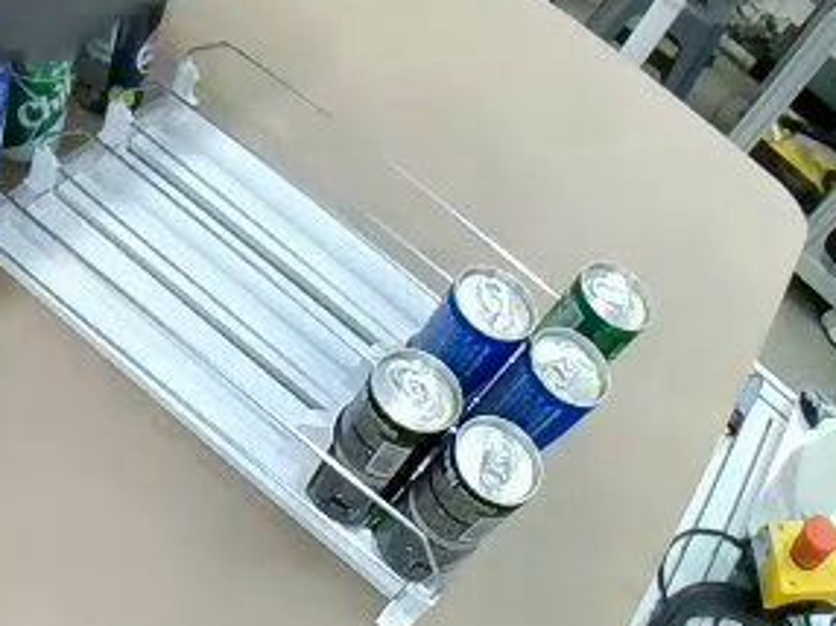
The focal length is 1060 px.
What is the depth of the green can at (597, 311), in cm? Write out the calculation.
Physical size ≈ 4.9 cm
Edges: (570, 289), (633, 341)
Size in the image = √((633 - 570)² + (341 - 289)²) = 82 px
Depth = focal length × physical size / size in the image = 1060 × 4.9 / 82 = 63.3 cm
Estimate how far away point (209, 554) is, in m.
0.605
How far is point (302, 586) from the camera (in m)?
0.616
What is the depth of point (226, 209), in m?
0.730
